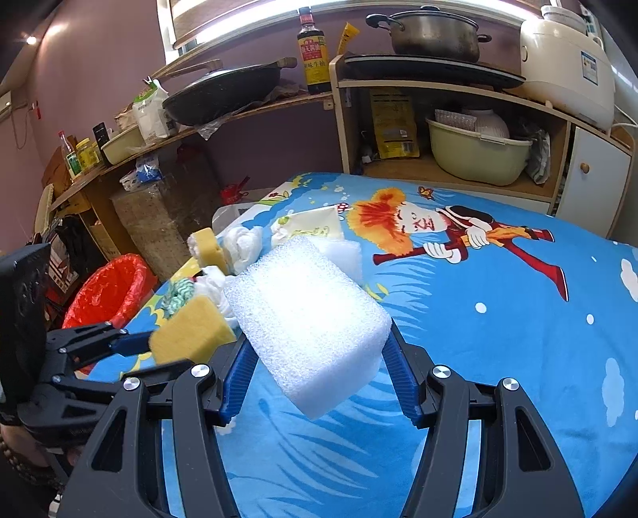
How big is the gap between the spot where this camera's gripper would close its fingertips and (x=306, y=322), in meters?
0.04

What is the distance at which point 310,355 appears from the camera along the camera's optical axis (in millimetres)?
83

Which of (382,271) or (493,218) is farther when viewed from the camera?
(493,218)

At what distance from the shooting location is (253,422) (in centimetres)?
16.1

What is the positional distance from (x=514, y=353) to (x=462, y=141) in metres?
0.39

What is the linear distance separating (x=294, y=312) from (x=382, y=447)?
0.13m

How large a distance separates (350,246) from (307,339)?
145 mm

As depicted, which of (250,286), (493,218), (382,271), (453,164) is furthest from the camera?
(453,164)

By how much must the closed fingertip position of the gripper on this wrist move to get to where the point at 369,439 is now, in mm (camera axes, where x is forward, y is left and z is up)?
(13, -34, -91)

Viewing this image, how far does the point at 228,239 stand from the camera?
26.7 cm

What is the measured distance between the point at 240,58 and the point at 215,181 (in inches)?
19.67

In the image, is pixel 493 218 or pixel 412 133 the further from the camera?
pixel 412 133

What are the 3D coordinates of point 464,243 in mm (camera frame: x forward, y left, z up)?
(276, -183, 25)

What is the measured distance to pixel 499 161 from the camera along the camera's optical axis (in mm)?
356

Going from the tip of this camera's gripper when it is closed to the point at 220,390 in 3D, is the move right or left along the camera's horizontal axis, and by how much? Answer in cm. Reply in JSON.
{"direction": "left", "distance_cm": 3.5}

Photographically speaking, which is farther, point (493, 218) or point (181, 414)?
point (493, 218)

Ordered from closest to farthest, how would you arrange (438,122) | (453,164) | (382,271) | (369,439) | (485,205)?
(369,439)
(382,271)
(485,205)
(438,122)
(453,164)

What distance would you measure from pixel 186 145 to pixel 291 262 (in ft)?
3.22

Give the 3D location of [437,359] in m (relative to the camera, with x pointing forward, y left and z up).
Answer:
(0.179, -0.098, -0.081)

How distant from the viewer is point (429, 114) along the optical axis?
480 mm

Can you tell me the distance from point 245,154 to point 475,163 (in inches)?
29.73

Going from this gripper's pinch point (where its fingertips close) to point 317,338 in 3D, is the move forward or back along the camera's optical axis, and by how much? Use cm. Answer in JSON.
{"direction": "back", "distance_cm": 4.2}

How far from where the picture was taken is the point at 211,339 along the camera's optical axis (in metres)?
0.15

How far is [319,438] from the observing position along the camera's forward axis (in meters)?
0.15

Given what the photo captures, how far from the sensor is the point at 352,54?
46.3 centimetres

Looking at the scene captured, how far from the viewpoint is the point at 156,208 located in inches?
27.06

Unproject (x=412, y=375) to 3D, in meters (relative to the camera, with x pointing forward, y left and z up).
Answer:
(0.077, -0.033, -0.040)
